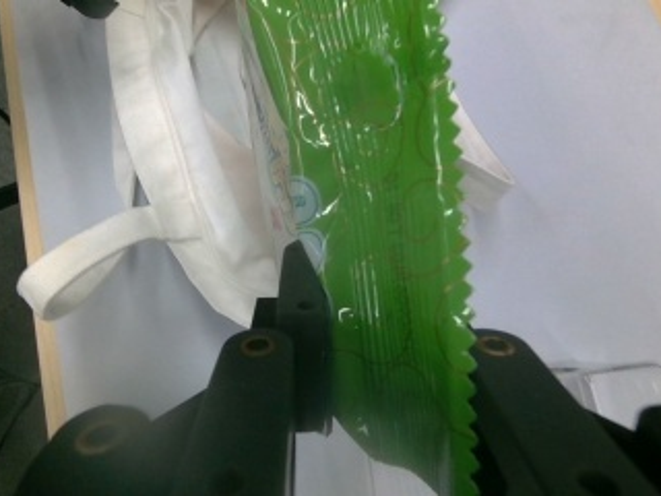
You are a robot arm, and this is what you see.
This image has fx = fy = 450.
Prompt: Given the spot at pixel (3, 226) and the spot at pixel (546, 228), return the one closer to the camera.
Response: The spot at pixel (546, 228)

Prompt: Given the spot at pixel (339, 470) and the spot at pixel (19, 242), return the one closer to the camera.
Response: The spot at pixel (339, 470)

Prompt: Estimate the camera's range to the spot at pixel (79, 129).
Response: 34.6cm

